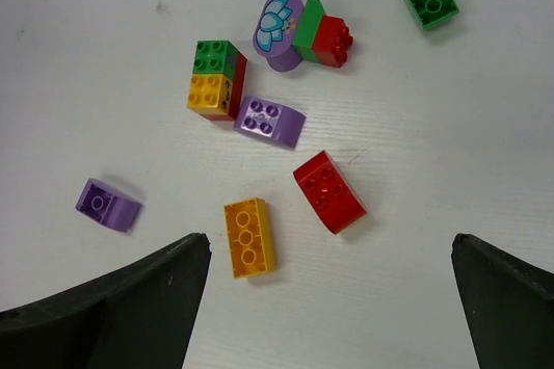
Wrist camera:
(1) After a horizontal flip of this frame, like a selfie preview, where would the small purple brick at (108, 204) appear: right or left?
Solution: Right
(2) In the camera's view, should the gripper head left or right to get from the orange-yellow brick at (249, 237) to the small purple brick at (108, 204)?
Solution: Left
